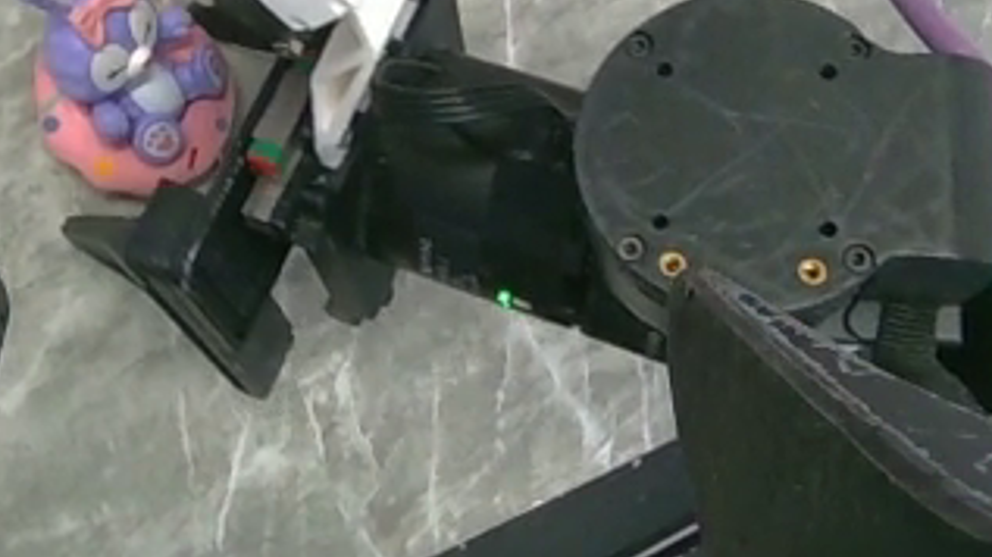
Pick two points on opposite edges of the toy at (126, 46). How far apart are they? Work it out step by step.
True size ~ 5.1 cm
Edge pixels: (40, 102), (182, 11)
Size in the image = sqrt((182 - 40)**2 + (102 - 11)**2) = 169 px
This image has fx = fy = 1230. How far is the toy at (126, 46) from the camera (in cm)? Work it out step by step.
Distance from the camera = focal length * true size / size in the image = 1230 * 5.1 / 169 = 37.1 cm
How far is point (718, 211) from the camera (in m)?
0.198
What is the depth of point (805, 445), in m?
0.100
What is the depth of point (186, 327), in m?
0.289
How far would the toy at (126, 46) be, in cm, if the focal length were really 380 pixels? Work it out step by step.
Distance from the camera = focal length * true size / size in the image = 380 * 5.1 / 169 = 11.5 cm
